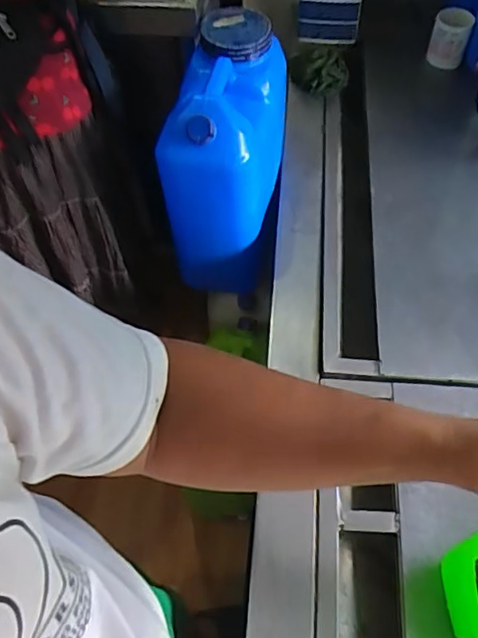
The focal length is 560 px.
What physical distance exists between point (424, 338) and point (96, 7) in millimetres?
801

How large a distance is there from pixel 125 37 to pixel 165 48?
7.5cm

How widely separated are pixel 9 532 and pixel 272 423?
0.169 meters

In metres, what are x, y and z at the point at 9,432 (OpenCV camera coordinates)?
(-0.107, 0.053, 0.274)

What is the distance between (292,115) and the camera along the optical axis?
1141mm

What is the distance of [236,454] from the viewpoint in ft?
1.227

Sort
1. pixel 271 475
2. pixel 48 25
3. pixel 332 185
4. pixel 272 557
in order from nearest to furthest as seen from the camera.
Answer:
1. pixel 271 475
2. pixel 272 557
3. pixel 48 25
4. pixel 332 185

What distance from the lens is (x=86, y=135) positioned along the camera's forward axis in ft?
3.191

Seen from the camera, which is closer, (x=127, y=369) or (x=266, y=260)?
(x=127, y=369)

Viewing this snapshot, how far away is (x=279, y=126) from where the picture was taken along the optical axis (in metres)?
1.016

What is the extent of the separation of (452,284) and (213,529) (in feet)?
2.519

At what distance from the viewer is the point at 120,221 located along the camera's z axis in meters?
1.226

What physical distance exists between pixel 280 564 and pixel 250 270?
1.765 feet

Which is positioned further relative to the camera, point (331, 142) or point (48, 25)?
point (331, 142)

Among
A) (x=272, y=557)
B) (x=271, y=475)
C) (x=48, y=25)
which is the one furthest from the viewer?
(x=48, y=25)

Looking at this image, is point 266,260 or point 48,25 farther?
point 266,260

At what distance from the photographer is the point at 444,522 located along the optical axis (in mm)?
696

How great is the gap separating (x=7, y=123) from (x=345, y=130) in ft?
2.111

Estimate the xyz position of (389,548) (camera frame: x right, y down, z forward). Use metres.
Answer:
(0.200, 0.302, 0.739)

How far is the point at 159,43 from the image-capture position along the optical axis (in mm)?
998

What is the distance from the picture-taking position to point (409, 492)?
725mm

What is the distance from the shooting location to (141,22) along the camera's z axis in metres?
0.976

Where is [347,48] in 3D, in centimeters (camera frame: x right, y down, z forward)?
(24.8, -61.5, 123.9)
